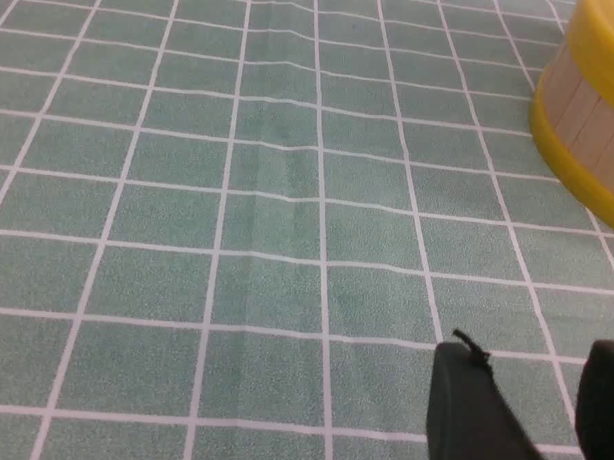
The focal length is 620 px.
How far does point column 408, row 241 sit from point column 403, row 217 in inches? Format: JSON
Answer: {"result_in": 0.8}
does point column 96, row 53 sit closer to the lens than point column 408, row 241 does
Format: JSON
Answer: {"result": false}
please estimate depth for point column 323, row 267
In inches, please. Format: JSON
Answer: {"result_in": 12.0}
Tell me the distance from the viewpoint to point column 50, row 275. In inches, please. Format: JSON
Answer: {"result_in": 10.6}
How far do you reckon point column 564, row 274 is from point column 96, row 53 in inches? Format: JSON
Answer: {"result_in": 12.4}
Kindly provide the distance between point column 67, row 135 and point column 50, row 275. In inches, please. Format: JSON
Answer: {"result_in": 4.0}
